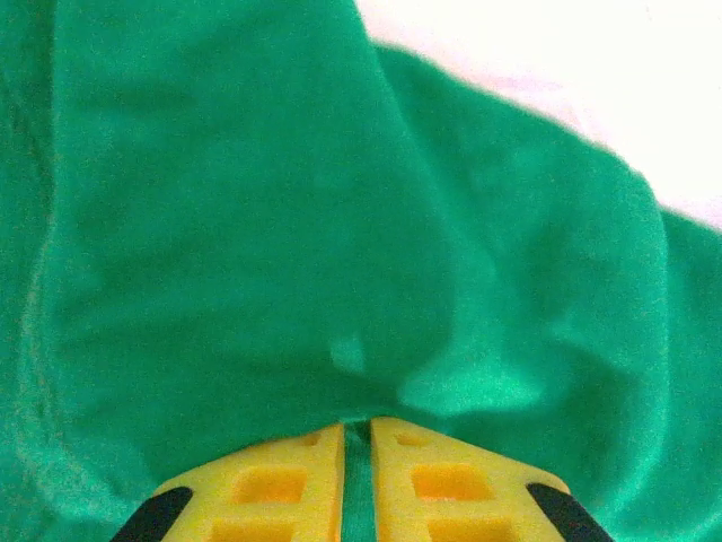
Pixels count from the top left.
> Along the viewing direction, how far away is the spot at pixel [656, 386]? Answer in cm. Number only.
8.9
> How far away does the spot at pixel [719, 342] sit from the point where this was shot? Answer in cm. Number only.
10.1
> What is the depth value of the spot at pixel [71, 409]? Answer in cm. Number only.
8.2
